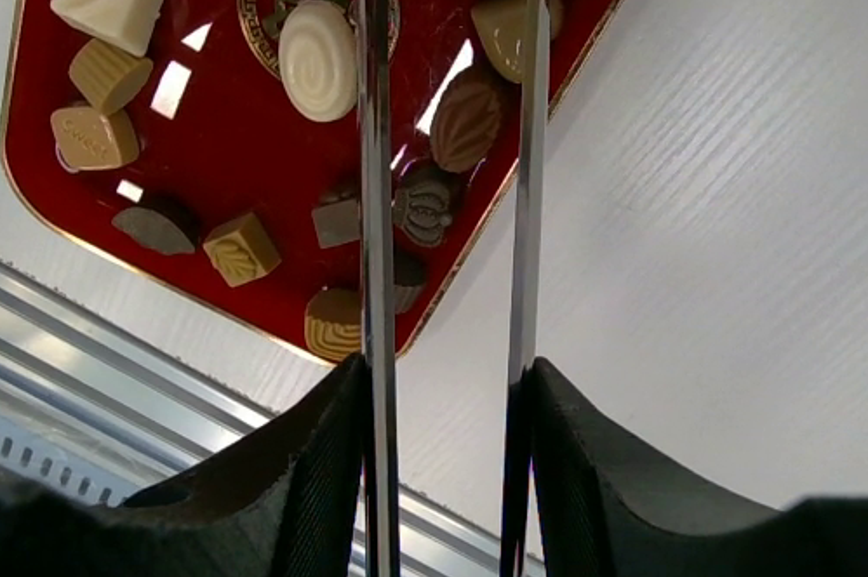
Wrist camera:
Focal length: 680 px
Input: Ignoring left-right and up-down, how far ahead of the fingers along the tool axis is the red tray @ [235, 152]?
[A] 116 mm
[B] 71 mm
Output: A
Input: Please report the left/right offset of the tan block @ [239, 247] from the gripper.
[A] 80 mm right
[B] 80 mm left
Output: B
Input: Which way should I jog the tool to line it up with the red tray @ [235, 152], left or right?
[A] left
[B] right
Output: A
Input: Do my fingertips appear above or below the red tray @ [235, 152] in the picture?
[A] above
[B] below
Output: B
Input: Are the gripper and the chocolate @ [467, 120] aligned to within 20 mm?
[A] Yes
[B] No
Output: A
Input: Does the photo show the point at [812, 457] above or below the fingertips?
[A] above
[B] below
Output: B
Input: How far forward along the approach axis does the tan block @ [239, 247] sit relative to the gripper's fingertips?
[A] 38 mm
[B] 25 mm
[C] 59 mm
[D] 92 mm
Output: D
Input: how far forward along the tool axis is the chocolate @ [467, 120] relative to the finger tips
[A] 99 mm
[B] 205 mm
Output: A
